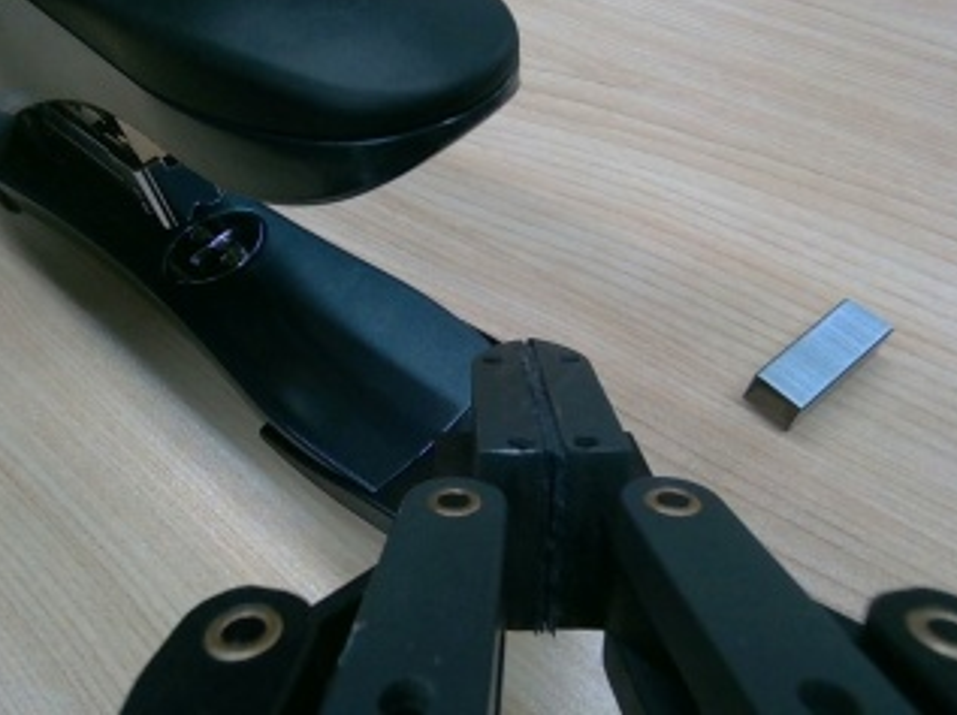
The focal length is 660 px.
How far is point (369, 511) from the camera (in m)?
0.134
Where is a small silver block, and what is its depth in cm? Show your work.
Pixel: (810, 366)
Edge pixels: (797, 340), (834, 381)
Size in the image = sqrt((834 - 797)^2 + (381 - 340)^2) = 55 px
Actual size: about 1.2 cm
Distance from the camera = focal length * actual size / size in the image = 660 * 1.2 / 55 = 14.4 cm
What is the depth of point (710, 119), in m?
0.216
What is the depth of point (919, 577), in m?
0.128
